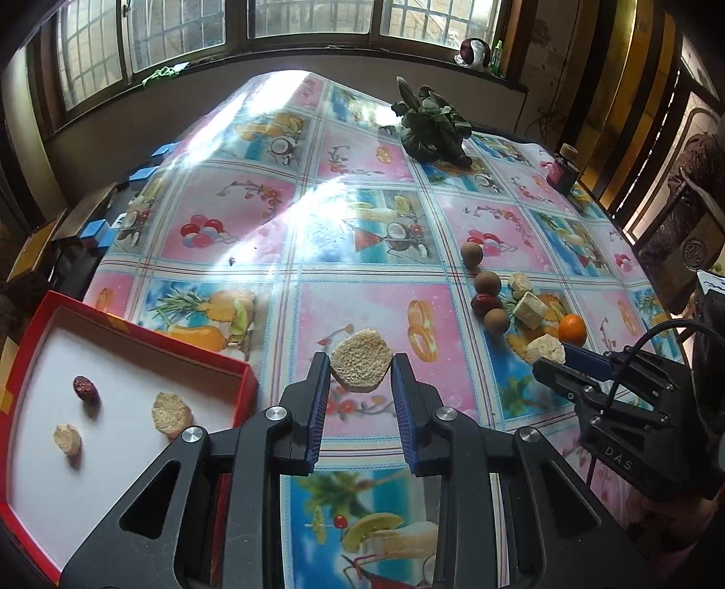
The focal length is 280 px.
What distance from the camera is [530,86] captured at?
2.968 feet

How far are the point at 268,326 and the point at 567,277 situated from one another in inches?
12.87

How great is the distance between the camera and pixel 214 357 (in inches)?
6.17

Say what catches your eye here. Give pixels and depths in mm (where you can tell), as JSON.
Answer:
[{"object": "dark red date", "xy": [84, 388]}, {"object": "fruit-print oilcloth", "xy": [254, 212], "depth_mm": 274}]

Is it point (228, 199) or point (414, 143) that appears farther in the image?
point (414, 143)

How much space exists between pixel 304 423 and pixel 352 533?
11.6cm

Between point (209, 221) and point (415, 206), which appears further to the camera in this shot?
point (415, 206)

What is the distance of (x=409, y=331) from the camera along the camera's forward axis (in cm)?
21.0

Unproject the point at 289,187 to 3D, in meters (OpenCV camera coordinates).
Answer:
(-0.082, -0.127, 0.304)

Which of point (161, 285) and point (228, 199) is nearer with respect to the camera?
point (161, 285)

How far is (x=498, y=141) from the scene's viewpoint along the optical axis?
0.507 meters

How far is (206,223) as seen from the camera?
250mm

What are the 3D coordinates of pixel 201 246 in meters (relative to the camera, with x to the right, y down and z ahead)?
(-0.155, -0.049, 0.241)

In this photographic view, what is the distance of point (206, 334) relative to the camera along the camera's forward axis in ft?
0.638

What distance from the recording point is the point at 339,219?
280mm

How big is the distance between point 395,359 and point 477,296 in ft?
0.458

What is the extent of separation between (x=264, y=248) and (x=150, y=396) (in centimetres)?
16.7

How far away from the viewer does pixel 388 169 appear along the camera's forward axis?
1.166 feet
